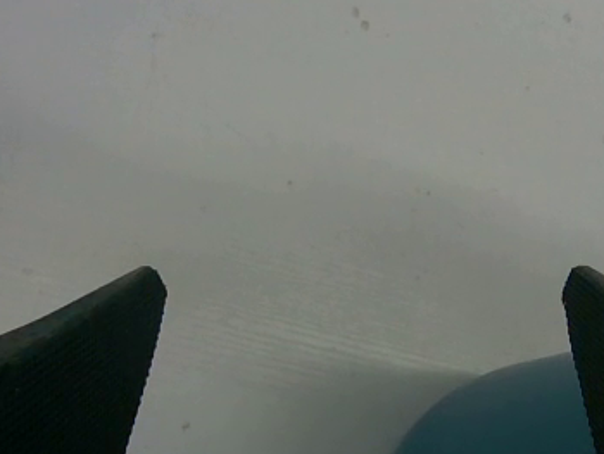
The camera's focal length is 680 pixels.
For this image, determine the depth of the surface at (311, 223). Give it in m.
0.424 meters
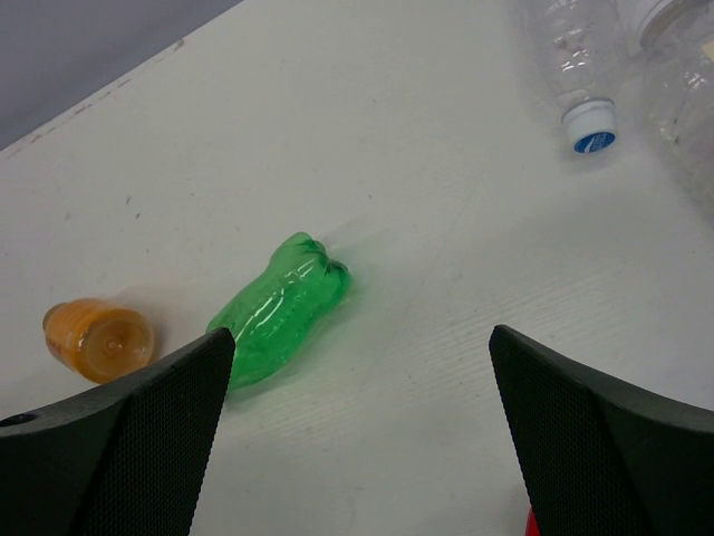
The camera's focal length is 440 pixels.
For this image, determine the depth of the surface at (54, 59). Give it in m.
0.528 meters
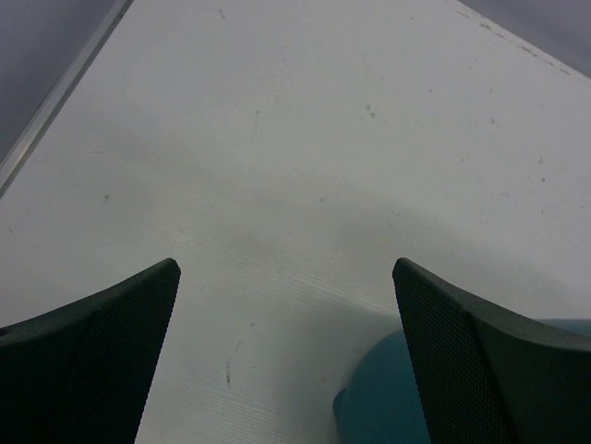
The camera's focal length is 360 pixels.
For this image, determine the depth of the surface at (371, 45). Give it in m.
0.467 meters
